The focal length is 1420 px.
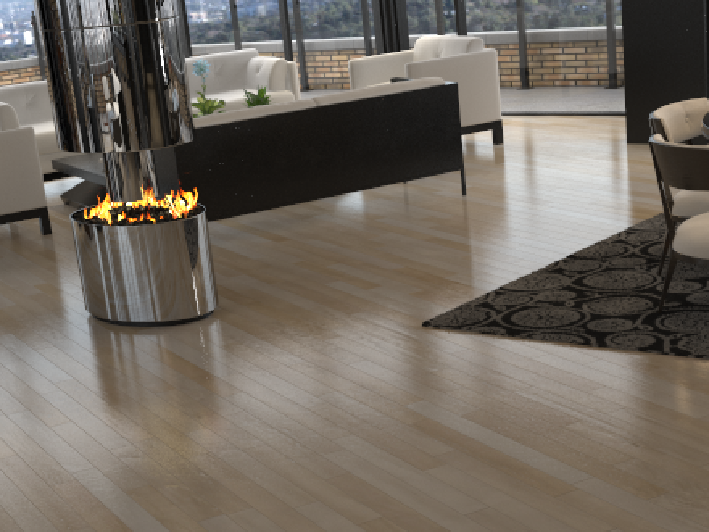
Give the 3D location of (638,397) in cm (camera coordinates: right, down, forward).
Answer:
(108, 50, 544)

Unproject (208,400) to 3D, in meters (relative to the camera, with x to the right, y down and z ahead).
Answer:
(-0.61, 0.57, 5.94)

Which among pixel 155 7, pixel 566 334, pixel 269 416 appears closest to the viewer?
pixel 269 416

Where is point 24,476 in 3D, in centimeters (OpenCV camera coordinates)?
(-124, 79, 527)

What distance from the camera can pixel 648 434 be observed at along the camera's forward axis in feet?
16.6

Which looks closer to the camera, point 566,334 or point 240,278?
point 566,334

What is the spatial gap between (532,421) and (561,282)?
1.95 metres

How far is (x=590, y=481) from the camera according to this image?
468 centimetres

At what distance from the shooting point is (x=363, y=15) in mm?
13655

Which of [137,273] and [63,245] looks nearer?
[137,273]

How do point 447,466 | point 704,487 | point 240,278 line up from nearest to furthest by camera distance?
1. point 704,487
2. point 447,466
3. point 240,278

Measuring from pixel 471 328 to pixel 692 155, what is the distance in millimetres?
1258

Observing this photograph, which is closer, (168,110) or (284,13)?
(168,110)

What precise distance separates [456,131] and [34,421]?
14.7 ft

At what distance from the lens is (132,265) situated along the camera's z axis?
7.12 metres

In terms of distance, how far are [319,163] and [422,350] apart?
3.05 m

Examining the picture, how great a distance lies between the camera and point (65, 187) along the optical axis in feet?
39.0

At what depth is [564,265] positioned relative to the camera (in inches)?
294

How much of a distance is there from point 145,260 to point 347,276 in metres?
1.24

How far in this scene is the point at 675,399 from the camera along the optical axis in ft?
17.6

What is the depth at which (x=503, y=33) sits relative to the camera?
42.7ft

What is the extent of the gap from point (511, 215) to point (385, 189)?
153 cm

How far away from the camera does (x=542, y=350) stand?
20.1 feet
